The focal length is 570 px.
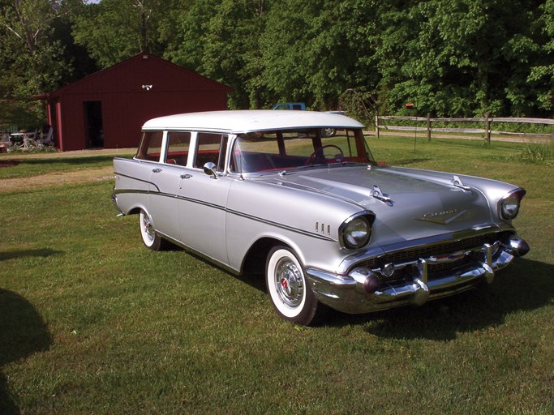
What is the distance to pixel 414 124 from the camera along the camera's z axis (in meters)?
30.2

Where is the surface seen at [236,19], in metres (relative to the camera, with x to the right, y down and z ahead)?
(-3.30, -15.26, 46.56)

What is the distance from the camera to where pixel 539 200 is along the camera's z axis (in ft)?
30.0

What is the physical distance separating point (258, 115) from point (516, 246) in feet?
8.38

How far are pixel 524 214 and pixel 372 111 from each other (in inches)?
1156

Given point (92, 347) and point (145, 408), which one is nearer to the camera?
point (145, 408)

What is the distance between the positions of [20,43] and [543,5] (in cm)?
3361

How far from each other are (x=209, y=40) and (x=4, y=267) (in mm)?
42972

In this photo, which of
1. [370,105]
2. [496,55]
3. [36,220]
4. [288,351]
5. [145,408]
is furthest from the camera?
[370,105]

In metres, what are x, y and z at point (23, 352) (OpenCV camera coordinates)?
(-1.73, 1.00, 3.92)

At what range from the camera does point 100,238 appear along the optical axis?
291 inches

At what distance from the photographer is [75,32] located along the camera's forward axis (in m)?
48.7

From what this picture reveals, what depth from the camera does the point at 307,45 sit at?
127 feet

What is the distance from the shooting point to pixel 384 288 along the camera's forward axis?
152 inches

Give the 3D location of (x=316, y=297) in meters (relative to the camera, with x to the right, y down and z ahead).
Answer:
(0.28, 0.63, 3.98)

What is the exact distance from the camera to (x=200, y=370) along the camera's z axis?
365 centimetres

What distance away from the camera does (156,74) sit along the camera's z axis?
1057 inches

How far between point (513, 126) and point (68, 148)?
789 inches

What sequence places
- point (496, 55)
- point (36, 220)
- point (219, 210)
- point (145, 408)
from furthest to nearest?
point (496, 55)
point (36, 220)
point (219, 210)
point (145, 408)

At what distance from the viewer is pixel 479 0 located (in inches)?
1072

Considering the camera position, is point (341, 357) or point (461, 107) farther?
point (461, 107)

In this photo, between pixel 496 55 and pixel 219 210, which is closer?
pixel 219 210

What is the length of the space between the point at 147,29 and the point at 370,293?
5129 centimetres
